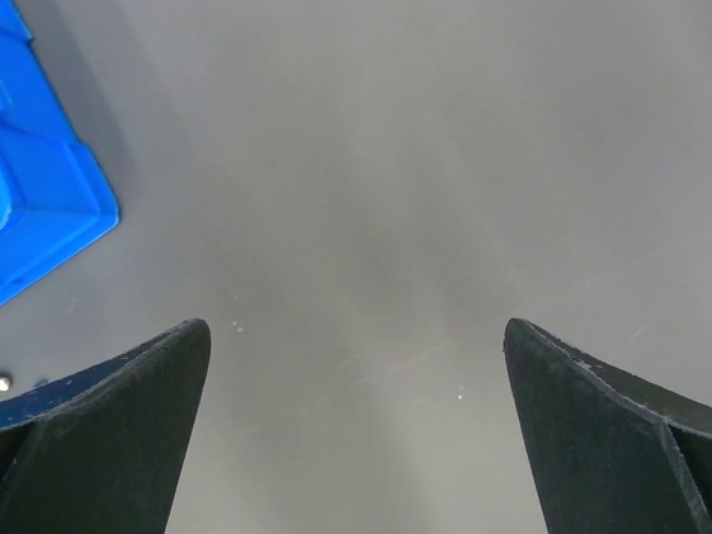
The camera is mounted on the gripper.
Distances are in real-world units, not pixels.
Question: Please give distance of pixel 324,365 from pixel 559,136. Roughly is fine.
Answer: 178 mm.

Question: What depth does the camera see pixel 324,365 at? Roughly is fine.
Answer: 287 mm.

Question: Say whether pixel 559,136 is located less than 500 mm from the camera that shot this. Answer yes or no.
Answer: Yes.

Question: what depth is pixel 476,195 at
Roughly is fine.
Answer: 263 mm.

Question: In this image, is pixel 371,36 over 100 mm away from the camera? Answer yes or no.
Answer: Yes.

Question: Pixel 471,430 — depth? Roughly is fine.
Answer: 269 mm.

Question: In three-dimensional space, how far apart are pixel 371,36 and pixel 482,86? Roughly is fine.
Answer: 68 mm.

